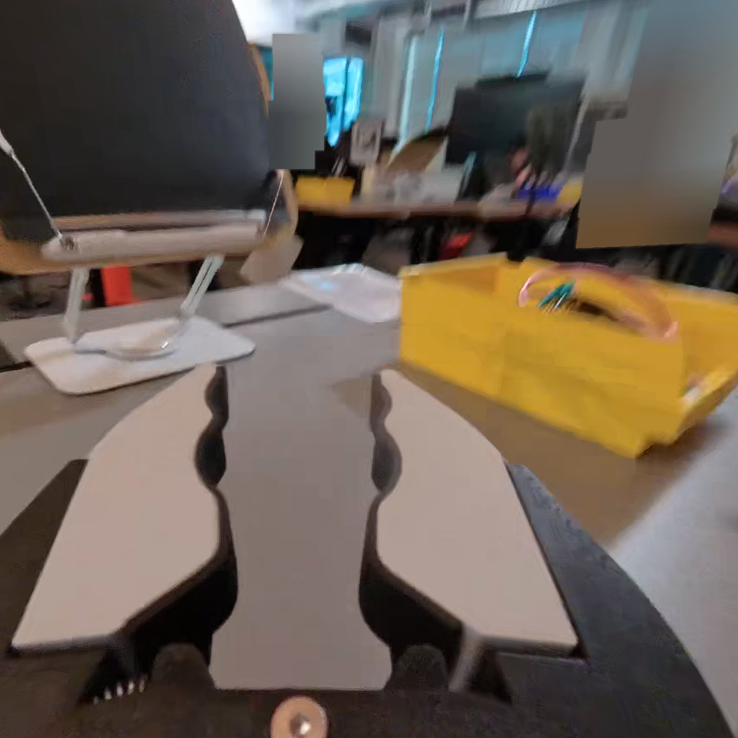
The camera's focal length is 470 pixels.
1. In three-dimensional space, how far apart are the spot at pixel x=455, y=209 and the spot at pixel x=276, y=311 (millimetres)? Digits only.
2633
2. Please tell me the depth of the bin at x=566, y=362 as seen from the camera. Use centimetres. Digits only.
44
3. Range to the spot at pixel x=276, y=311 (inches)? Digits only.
28
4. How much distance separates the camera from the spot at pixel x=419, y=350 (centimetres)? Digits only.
56
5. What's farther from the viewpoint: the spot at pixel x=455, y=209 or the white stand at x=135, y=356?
spot at pixel x=455, y=209
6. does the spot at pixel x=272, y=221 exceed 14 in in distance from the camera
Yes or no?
yes
